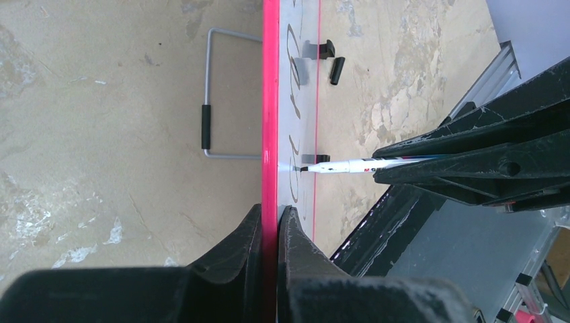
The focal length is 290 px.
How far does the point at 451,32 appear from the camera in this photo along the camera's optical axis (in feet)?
1.832

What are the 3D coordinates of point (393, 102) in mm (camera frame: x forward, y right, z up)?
(498, 180, 106)

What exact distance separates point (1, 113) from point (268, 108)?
0.295 meters

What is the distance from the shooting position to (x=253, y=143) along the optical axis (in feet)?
1.241

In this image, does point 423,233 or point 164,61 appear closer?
point 164,61

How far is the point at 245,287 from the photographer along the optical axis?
0.064 meters

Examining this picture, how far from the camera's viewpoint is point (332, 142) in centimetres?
44.2

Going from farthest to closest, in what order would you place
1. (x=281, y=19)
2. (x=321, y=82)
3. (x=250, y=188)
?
(x=321, y=82) > (x=250, y=188) > (x=281, y=19)

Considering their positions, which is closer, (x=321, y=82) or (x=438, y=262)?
(x=321, y=82)

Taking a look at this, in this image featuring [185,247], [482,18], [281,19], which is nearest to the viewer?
[281,19]

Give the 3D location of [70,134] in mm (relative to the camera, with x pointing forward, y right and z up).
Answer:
(284, -218, 29)

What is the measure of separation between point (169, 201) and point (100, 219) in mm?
69

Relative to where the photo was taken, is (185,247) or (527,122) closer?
(527,122)

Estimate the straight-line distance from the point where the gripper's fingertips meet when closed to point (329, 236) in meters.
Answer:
0.328

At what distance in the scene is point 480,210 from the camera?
64.8cm

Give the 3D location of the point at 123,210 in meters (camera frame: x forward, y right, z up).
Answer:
(0.312, -0.181, -0.051)

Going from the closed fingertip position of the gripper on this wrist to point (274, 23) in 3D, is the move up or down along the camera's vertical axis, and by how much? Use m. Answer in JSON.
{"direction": "up", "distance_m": 0.077}

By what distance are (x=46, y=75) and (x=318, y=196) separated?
0.348 meters

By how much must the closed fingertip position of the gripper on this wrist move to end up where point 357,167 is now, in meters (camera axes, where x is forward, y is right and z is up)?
(0.055, 0.056, 0.022)

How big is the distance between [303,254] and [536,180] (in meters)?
0.157

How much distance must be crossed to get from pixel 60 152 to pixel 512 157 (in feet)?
1.212

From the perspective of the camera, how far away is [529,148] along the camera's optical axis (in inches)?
5.87

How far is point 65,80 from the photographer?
27.9 cm

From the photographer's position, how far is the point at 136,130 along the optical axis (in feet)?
1.024

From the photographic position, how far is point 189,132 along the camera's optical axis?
0.338 meters

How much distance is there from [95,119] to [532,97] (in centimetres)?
35.7

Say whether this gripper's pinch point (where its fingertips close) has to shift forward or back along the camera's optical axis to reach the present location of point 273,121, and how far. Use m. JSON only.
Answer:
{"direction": "back", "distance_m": 0.038}
